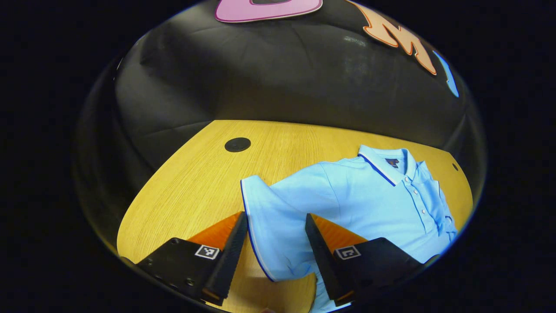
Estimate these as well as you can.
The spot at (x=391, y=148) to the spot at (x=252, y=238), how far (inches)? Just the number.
15.8

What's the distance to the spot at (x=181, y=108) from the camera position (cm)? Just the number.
31.3

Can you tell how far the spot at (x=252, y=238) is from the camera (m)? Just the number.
0.127

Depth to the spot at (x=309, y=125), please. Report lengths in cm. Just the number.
34.4

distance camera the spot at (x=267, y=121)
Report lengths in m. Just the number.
0.351

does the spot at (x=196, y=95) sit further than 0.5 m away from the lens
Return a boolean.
False

